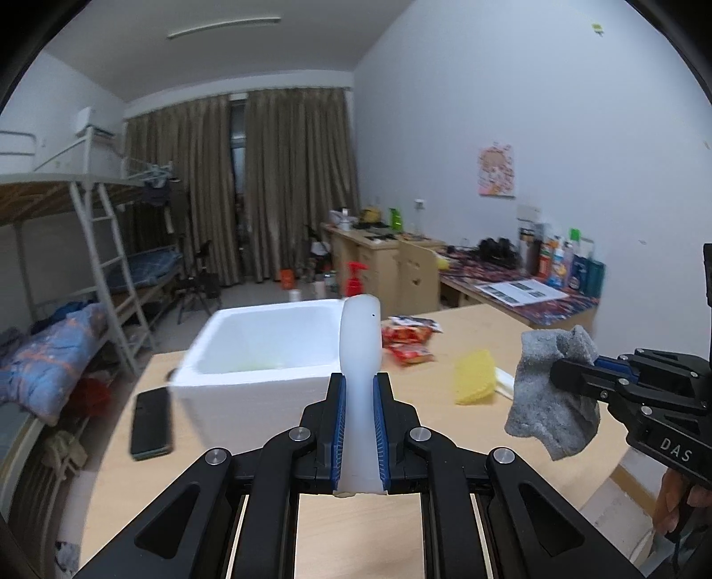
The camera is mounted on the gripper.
Which one is closer up, the white foam box at (263, 356) or the white foam strip at (361, 356)?
1: the white foam strip
2: the white foam box
=> 1
Please tell me the depth of the table at (341, 536) as seen from the camera.
1: 0.5 feet
2: 0.7 feet
3: 0.3 feet
4: 1.0 feet
=> 2
Say the depth of the point at (343, 157).
1: 6.9 feet
2: 10.9 feet
=> 2
If I'm looking through this camera, how far away is the point at (155, 225)?
1: 34.0 feet
2: 9.2 feet
3: 65.4 feet
4: 17.7 feet
=> 2
Please verify whether the lens is less than 6 feet from the point at (475, 214).
1: Yes
2: No
=> 1
Depth to the point at (297, 204), please.
1: 5.9 feet
2: 11.0 feet
=> 2
